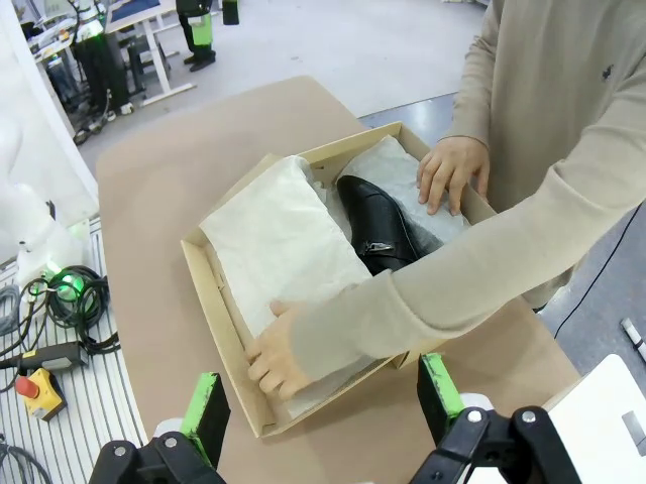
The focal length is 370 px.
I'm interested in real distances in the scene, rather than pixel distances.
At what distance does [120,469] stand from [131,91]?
2977 millimetres

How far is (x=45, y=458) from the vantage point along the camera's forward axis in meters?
0.480

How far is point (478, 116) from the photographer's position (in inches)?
18.65

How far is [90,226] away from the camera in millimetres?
770

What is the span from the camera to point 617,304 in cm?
116.2

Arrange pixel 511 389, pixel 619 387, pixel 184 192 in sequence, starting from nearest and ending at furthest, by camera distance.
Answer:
pixel 619 387 < pixel 511 389 < pixel 184 192

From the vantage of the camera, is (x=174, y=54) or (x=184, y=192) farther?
(x=174, y=54)

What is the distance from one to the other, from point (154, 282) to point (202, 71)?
267.4 centimetres

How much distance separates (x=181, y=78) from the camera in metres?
2.631

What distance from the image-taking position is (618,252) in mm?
1275

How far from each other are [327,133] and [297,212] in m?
0.353

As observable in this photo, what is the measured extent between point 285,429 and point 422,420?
0.167m

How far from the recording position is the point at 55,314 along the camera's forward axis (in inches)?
24.62

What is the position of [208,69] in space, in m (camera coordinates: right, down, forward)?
(-0.893, -1.510, 2.668)

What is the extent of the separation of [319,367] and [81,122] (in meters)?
2.886

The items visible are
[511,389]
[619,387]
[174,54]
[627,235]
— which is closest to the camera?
[619,387]

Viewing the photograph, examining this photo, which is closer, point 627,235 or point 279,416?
point 279,416

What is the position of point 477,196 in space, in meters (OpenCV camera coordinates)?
(0.216, -0.077, 0.460)

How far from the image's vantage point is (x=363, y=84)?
2.191m

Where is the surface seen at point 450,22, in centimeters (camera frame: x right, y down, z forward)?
(120.6, -209.4, 273.1)

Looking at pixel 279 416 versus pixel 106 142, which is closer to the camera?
pixel 279 416

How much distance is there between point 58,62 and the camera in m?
2.136

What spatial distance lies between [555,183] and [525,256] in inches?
2.94
